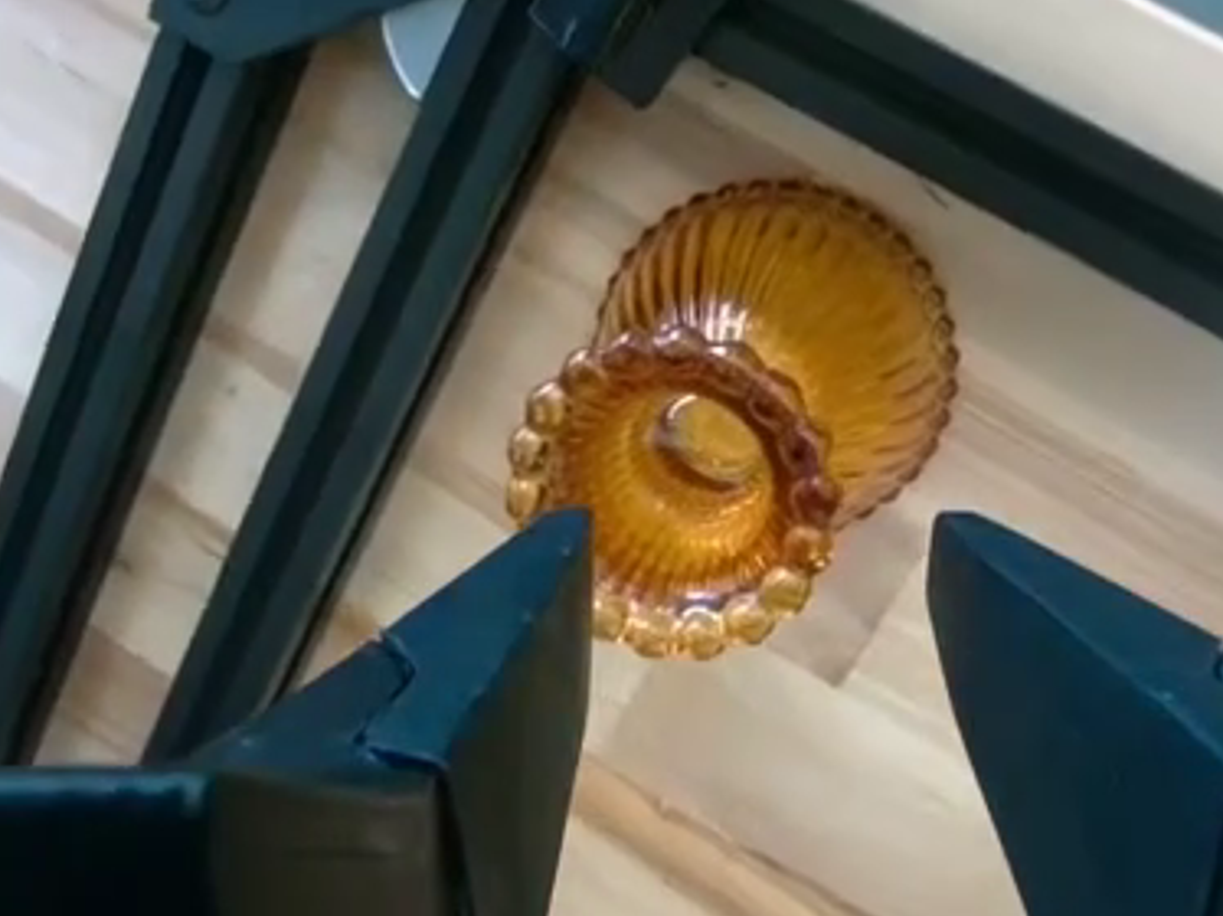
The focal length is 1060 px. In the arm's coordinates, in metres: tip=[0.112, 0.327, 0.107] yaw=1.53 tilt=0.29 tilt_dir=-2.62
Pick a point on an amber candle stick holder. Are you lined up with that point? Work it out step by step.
Amber candle stick holder: at (740, 410)
Spot straight below the gripper: (775, 527)
Gap right in the picture ≈ -0.004 m
Gap up in the picture ≈ 0.013 m
Picture right, in the arm's axes = (cos(yaw), sin(yaw)) = (cos(1.53), sin(1.53)) = (0.041, 0.999)
Picture up, in the arm's axes = (-sin(yaw), cos(yaw)) = (-0.999, 0.041)
Move = gap right * picture right + gap up * picture up = -0.004 * (0.041, 0.999) + 0.013 * (-0.999, 0.041) = (-0.013, -0.003) m
Goal = tip + move = (0.112, 0.327) + (-0.013, -0.003) = (0.099, 0.324) m
Distance to move = sqrt((-0.013)^2 + (-0.003)^2) = 0.013 m
Lined up (within 0.02 m)? 0.013 < 0.02, so yes
